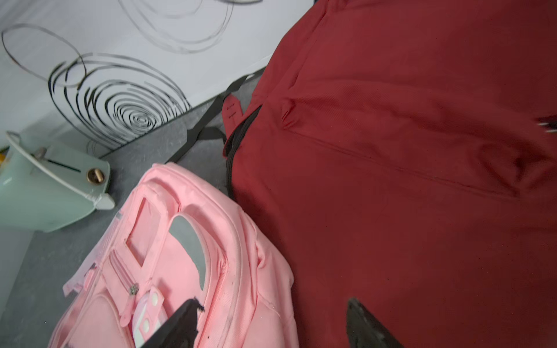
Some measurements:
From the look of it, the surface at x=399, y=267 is 17.1 centimetres from the camera.
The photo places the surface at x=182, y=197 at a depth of 24.7 centimetres.
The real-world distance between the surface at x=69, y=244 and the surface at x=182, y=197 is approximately 48.3 centimetres.
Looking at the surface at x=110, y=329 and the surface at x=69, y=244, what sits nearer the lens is the surface at x=110, y=329.
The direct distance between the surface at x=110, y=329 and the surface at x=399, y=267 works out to 37.8 centimetres.
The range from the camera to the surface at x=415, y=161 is 18.9 centimetres.
